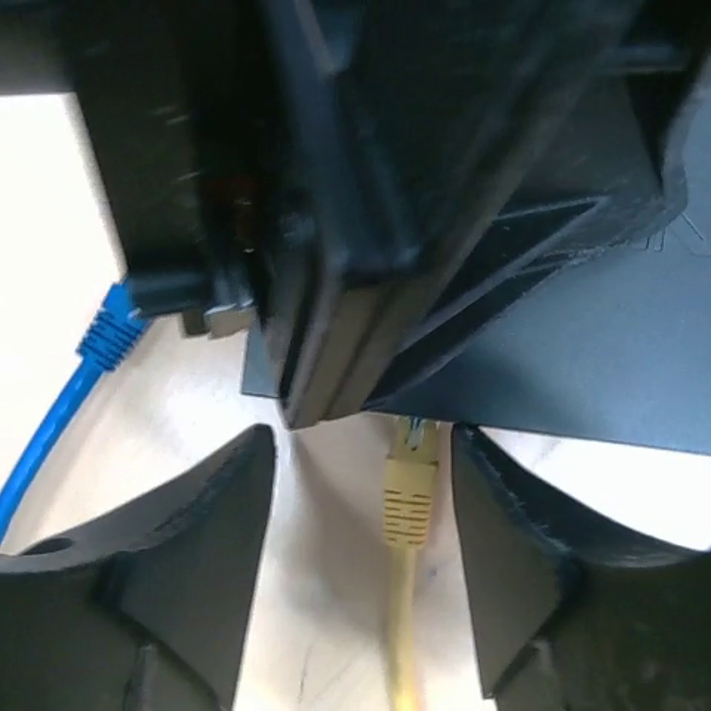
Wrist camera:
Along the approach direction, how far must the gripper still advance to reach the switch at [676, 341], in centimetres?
Roughly 0.6 centimetres
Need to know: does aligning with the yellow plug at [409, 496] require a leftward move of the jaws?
Nope
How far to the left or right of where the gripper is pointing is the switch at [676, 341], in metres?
0.072 metres right
